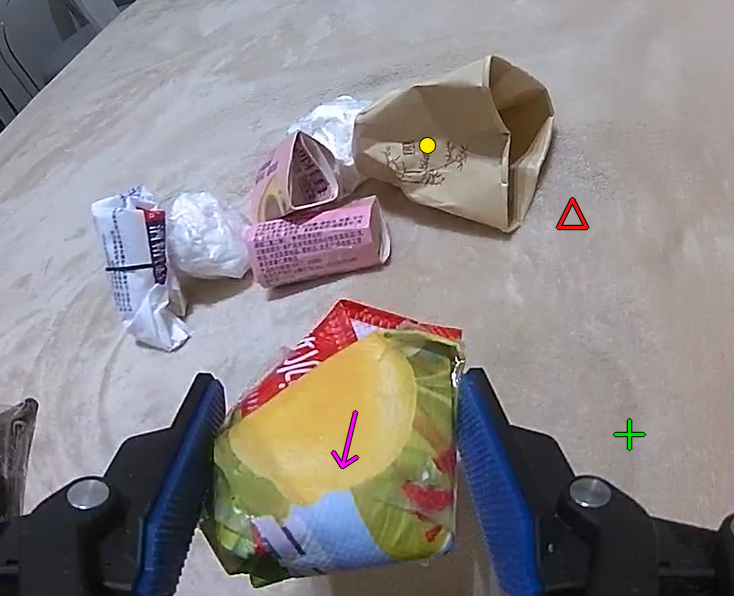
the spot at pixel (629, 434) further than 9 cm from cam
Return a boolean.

true

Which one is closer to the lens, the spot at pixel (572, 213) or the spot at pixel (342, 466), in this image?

the spot at pixel (342, 466)

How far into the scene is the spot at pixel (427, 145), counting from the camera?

approx. 26 cm

